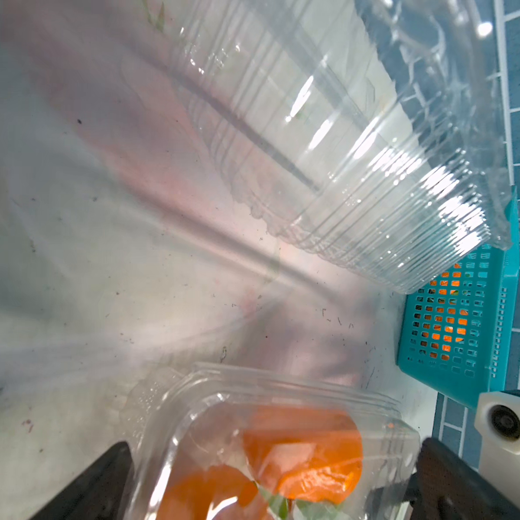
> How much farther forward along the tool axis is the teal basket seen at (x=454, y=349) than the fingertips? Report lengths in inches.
approximately 8.1in
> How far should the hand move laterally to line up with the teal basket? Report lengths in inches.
right by 8.2in
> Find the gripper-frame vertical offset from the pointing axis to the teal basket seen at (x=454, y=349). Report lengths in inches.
down by 5.4in
